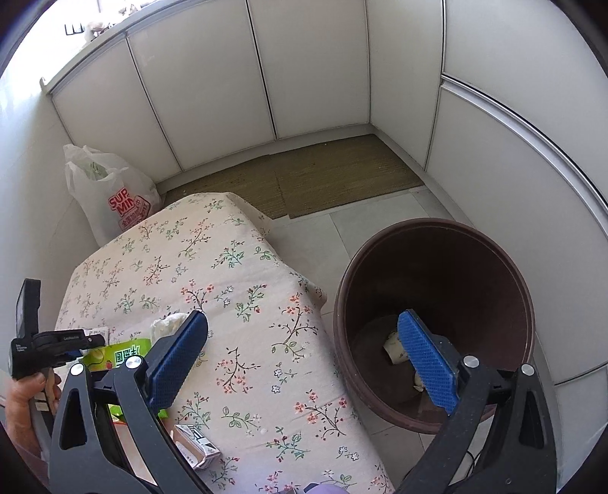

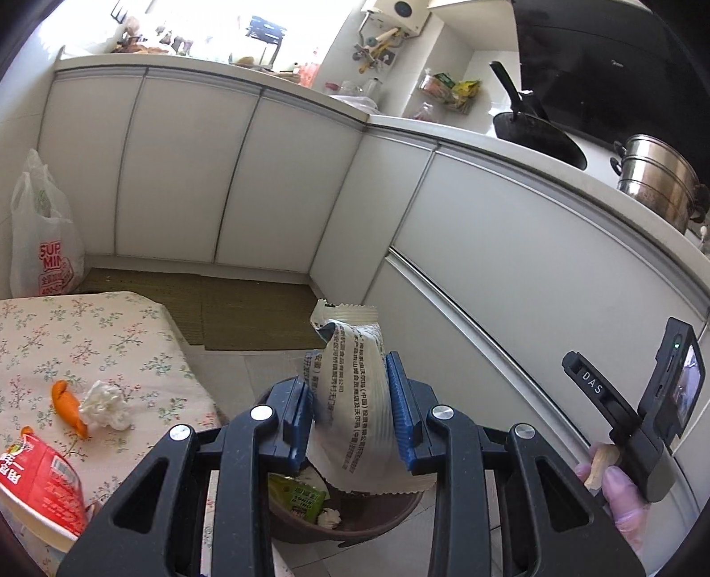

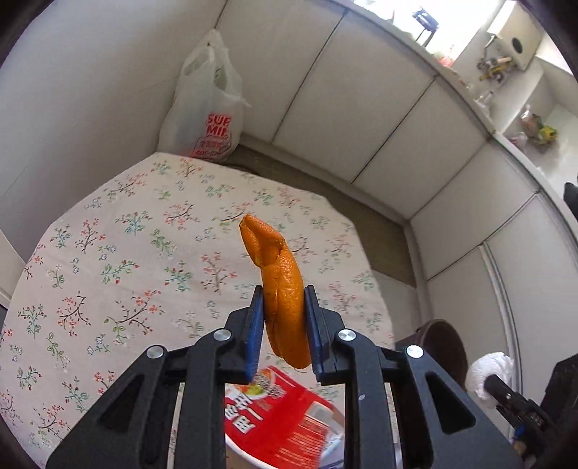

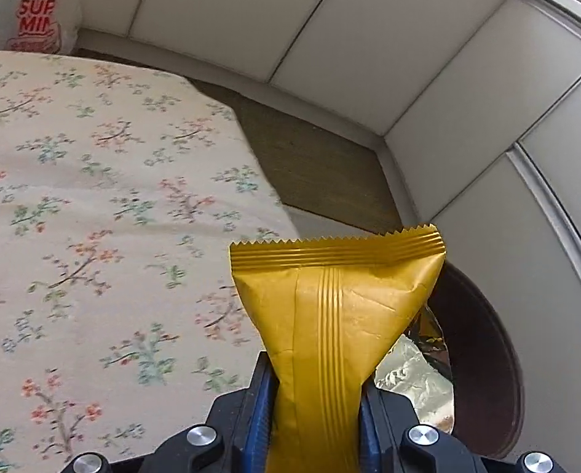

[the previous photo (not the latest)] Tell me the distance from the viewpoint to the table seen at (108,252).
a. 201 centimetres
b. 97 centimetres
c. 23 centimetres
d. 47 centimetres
c
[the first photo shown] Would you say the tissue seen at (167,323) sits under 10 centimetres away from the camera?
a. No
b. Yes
a
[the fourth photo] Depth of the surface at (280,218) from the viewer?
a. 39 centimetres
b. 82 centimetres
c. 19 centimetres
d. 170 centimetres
a
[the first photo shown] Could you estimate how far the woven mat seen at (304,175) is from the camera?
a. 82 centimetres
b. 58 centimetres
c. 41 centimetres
a
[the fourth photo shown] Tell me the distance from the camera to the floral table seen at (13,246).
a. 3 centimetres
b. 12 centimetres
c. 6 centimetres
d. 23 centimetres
d
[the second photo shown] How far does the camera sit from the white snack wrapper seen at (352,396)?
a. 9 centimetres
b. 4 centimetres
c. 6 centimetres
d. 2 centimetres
a
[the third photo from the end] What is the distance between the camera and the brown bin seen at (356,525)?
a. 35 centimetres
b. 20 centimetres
a
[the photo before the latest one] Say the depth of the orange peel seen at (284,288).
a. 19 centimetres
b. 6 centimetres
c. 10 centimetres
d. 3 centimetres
c
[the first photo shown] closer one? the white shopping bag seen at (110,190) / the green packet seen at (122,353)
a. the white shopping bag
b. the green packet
b
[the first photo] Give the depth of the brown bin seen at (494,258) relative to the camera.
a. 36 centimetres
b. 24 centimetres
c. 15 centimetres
b
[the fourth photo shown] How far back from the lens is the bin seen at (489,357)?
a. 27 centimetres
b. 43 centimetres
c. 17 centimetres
b
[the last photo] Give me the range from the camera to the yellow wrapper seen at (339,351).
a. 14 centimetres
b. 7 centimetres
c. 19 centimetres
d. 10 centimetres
d
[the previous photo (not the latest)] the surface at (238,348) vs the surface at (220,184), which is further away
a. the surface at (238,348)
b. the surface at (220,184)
b
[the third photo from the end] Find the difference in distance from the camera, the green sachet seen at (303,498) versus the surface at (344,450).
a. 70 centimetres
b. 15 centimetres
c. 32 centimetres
c
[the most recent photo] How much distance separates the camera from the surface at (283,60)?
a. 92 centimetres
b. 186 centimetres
a
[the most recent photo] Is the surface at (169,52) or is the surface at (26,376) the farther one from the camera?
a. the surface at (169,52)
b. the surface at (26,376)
a
